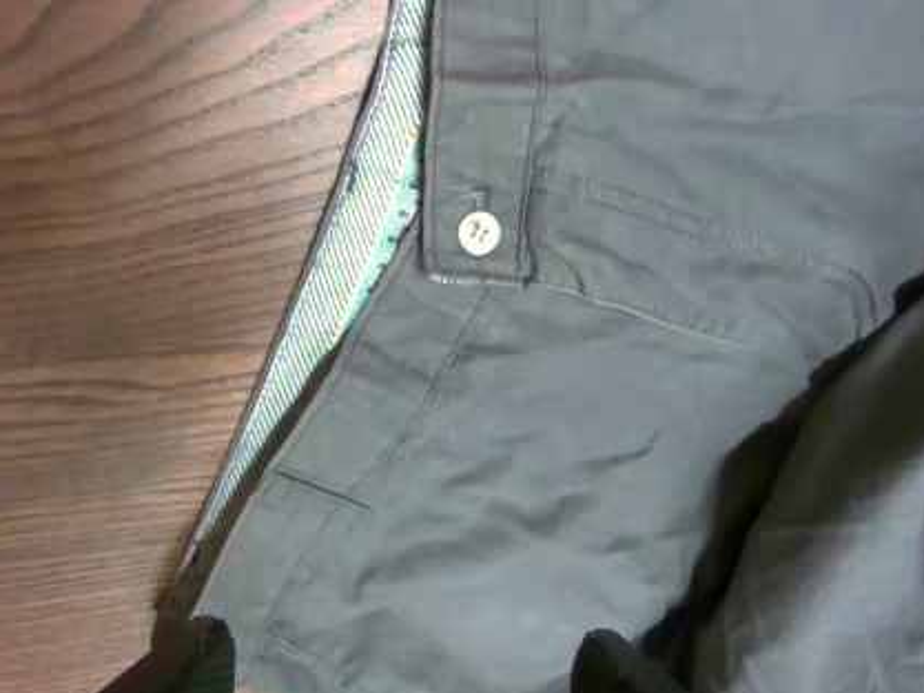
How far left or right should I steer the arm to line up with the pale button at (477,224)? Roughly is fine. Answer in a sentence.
The lateral move that lines the hand up with the pale button at (477,224) is 3 centimetres right.
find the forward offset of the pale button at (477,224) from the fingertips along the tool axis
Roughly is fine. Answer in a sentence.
Measured along the approach axis, the fingertips are short of the pale button at (477,224) by 20 centimetres.
